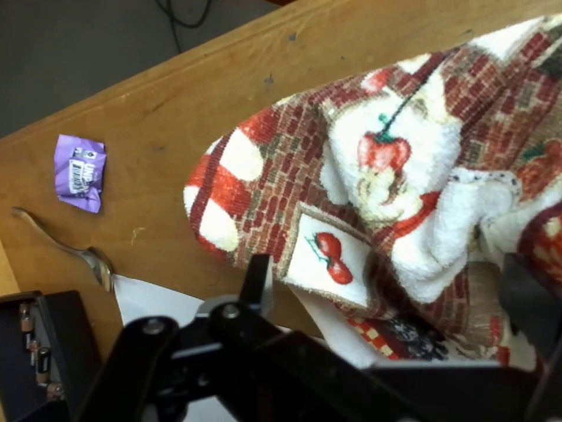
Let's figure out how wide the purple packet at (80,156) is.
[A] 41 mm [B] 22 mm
A
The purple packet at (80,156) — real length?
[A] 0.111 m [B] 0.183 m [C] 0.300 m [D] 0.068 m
D
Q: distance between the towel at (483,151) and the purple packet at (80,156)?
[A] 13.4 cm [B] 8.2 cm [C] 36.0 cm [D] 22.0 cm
C
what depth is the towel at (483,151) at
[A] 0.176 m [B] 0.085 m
A
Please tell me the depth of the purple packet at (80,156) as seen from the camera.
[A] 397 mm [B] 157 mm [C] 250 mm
A
